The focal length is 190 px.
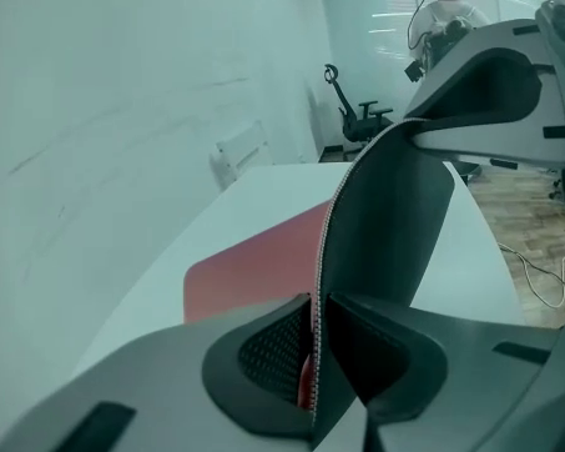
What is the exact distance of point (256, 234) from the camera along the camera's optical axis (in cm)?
33.8

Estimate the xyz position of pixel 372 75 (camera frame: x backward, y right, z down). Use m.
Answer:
(-1.641, 1.011, -1.781)

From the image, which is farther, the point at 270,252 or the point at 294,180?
the point at 294,180

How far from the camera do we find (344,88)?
6.078 ft

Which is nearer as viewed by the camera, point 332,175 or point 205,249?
point 205,249

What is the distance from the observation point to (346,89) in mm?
1858

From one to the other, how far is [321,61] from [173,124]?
2133 millimetres

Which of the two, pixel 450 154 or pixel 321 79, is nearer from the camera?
pixel 450 154

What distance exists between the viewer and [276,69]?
1049mm

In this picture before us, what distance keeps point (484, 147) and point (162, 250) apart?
0.679 meters

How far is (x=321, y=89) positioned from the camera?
75.98 inches

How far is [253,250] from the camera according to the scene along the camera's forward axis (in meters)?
0.306

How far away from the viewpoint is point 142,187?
0.472 meters

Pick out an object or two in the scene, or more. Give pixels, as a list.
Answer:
- person (448, 0)

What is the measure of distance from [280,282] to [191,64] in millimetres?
786

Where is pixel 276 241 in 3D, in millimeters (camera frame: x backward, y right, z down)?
(-305, -10, 25)

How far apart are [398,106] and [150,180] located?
2574mm

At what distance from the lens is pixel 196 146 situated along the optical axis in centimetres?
62.1
